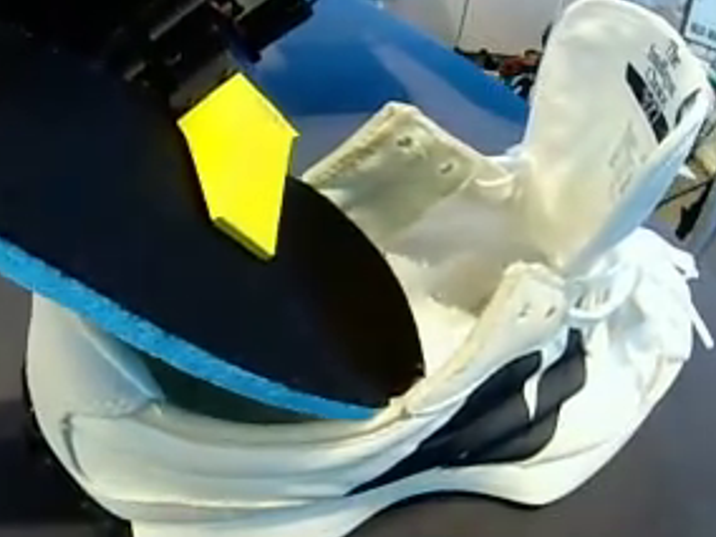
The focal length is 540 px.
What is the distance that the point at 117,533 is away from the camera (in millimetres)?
163

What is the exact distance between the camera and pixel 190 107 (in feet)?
0.406

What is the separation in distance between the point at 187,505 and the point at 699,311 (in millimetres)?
342

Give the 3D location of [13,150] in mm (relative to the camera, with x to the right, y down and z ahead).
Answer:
(-51, -21, 69)

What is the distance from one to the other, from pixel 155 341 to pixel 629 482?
0.739 ft

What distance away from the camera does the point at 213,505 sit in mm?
130

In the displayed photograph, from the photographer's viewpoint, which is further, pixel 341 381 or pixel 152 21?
pixel 152 21

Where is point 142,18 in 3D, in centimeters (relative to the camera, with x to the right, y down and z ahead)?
(-6.7, -8.9, 15.7)

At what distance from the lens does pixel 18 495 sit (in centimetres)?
16.4

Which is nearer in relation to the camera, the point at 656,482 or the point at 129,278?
the point at 129,278

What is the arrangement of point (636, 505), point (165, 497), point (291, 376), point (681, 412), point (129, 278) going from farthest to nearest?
1. point (681, 412)
2. point (636, 505)
3. point (165, 497)
4. point (291, 376)
5. point (129, 278)

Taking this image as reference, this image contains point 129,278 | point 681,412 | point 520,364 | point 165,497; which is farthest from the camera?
point 681,412

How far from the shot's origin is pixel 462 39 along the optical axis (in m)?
2.474

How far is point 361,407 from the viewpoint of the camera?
121 mm

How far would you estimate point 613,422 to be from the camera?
19.0 centimetres

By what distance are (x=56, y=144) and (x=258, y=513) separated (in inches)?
4.61

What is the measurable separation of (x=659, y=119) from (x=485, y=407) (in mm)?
100

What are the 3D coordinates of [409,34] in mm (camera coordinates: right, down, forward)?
(67, -278, 584)

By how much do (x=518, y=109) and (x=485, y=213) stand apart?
1.091 feet

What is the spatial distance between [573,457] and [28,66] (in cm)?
21.2

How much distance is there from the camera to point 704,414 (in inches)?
9.85

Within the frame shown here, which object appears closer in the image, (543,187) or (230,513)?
(230,513)

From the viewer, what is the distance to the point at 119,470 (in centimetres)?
11.7
